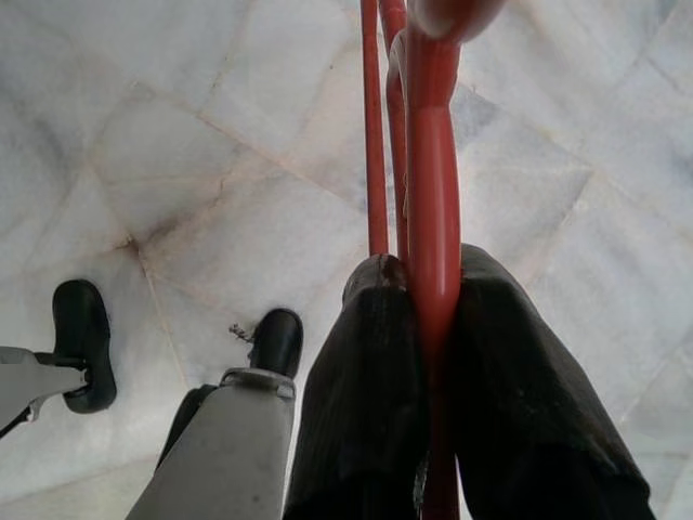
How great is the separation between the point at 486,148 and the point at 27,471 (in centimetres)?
85.3

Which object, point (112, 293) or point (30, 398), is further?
point (112, 293)

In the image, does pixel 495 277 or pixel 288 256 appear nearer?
pixel 495 277

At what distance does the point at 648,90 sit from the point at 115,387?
955mm

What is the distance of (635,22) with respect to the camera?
2.337 ft

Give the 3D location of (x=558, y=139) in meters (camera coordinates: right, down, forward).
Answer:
(0.338, -0.183, 0.703)

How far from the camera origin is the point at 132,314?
2.155 ft

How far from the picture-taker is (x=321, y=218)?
67.2cm

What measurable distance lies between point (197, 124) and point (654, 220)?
0.742 m

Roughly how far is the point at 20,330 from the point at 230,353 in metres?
0.311

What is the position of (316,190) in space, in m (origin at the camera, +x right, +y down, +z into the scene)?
(-0.046, -0.097, 0.672)

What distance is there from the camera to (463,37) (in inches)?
2.60

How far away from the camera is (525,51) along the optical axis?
0.700m

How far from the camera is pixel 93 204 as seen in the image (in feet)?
2.146

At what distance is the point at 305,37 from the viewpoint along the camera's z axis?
67.2 cm

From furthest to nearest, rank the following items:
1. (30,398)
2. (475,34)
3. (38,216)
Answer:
1. (38,216)
2. (30,398)
3. (475,34)

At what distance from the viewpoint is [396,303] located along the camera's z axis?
0.068m

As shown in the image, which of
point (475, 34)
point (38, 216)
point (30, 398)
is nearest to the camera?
point (475, 34)

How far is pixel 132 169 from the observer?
2.156ft

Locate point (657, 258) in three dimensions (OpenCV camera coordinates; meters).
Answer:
(0.508, 0.008, 0.717)

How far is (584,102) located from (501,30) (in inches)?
6.89

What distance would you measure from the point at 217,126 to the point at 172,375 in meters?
0.381

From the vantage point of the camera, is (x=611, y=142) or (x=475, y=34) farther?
(x=611, y=142)
